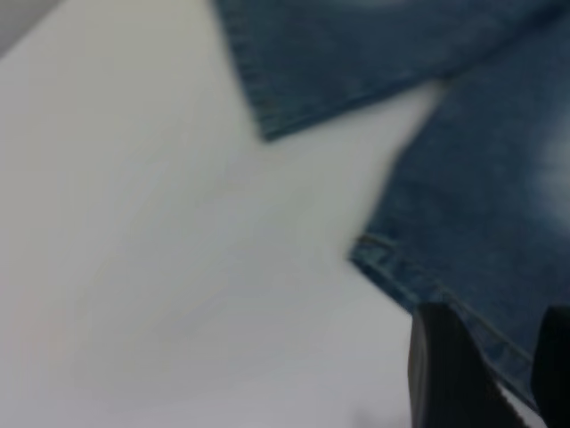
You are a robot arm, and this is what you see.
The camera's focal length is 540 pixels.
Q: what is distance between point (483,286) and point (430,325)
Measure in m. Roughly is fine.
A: The vector from point (483,286) to point (430,325) has a length of 0.24 m.
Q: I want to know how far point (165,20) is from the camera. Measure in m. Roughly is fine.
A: Measured from the camera, point (165,20) is 0.43 m away.
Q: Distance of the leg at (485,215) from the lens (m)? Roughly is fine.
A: The image puts the leg at (485,215) at a depth of 0.33 m.
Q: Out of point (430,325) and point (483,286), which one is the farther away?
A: Ranking point (430,325) and point (483,286) by depth, the farther comes out as point (483,286).
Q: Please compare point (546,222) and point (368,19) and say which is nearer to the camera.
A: Between point (546,222) and point (368,19), the lens is nearest to point (546,222).
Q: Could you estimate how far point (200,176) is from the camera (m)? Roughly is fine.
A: Point (200,176) appears at a camera distance of 0.40 m.
